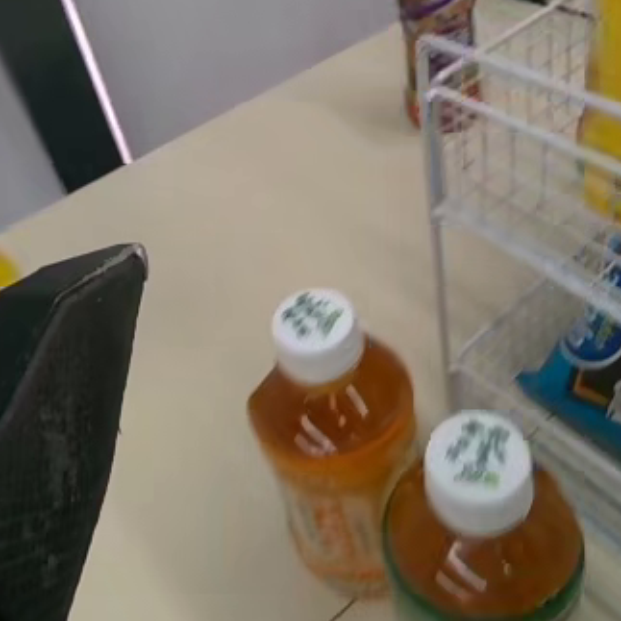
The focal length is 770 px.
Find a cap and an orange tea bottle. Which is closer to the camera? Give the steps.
Cap: pixel (477, 458), depth ≈ 21.1 cm
Orange tea bottle: pixel (331, 414), depth ≈ 26.7 cm
Compare the depths: 21.1 < 26.7
Answer: cap
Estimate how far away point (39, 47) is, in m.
0.706
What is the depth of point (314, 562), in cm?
32.2
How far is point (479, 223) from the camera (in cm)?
28.7
